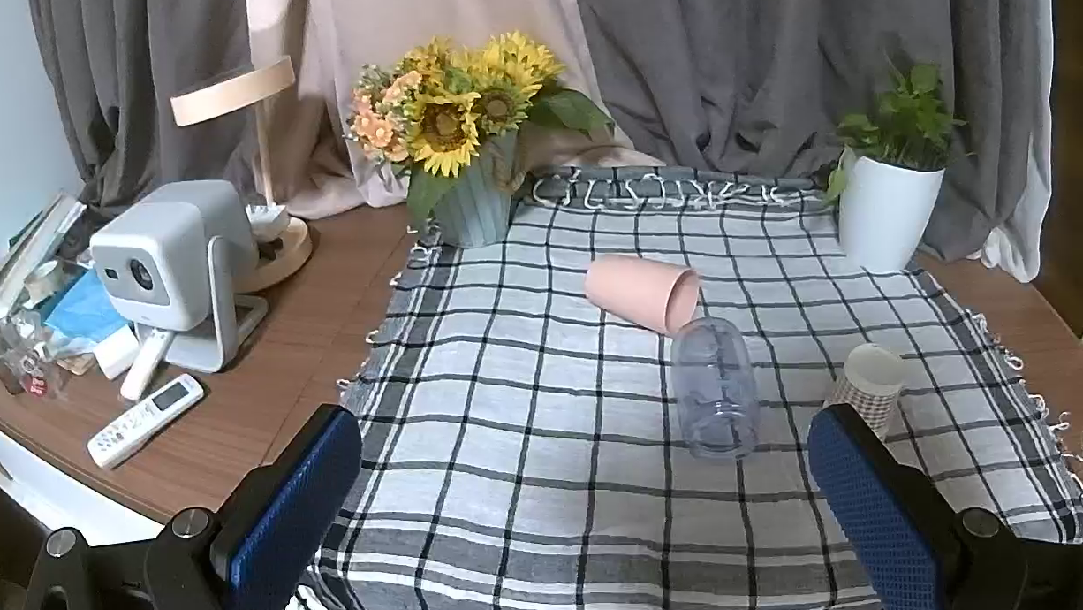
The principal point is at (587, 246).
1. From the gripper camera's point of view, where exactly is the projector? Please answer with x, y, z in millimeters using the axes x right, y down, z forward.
-416, 18, 424
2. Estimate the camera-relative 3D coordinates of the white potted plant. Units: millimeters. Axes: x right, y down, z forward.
373, -85, 580
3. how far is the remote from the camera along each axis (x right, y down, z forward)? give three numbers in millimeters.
-456, 184, 404
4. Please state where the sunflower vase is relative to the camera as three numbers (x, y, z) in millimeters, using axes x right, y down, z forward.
-131, -114, 571
